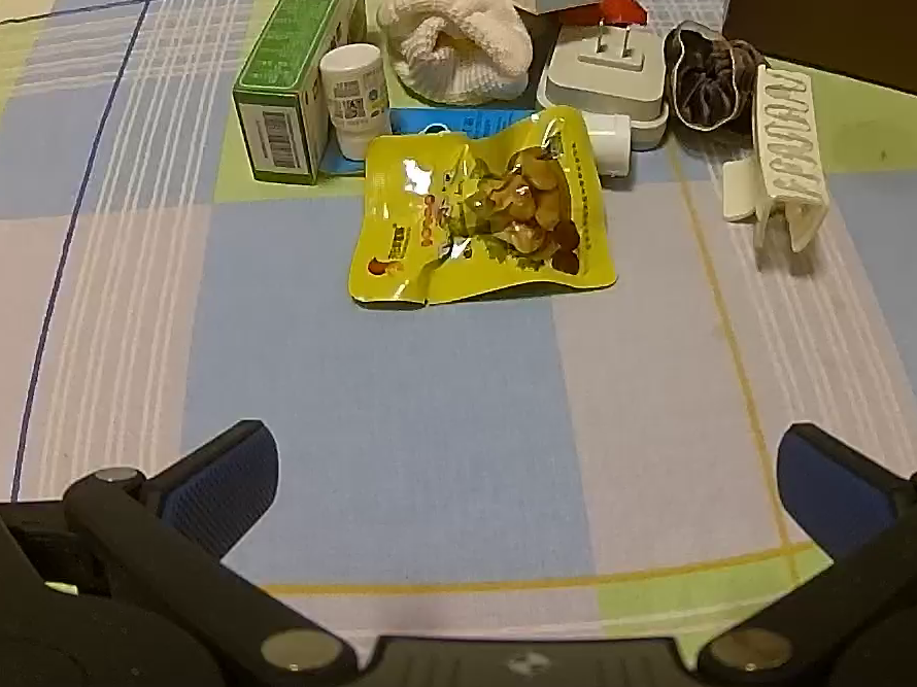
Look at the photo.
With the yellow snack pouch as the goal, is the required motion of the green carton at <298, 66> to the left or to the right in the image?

Right

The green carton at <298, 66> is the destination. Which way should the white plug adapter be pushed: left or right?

Left

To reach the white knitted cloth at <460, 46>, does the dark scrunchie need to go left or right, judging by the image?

Left

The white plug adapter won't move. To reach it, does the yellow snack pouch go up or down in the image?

Up

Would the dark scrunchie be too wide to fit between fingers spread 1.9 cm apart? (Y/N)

Y

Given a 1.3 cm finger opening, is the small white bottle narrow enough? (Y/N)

N

